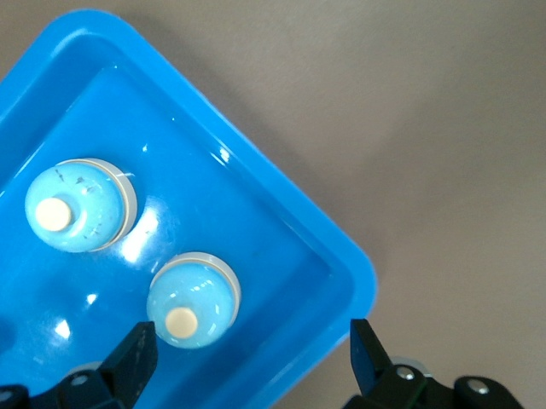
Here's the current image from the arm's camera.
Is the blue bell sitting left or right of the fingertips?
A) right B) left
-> B
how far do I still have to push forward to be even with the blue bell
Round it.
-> 4 cm
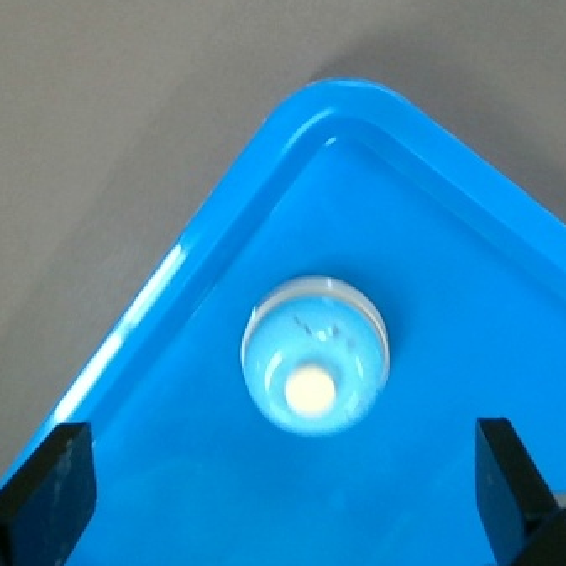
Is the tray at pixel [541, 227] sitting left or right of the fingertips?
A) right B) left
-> A
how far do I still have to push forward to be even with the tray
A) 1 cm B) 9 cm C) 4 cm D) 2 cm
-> B
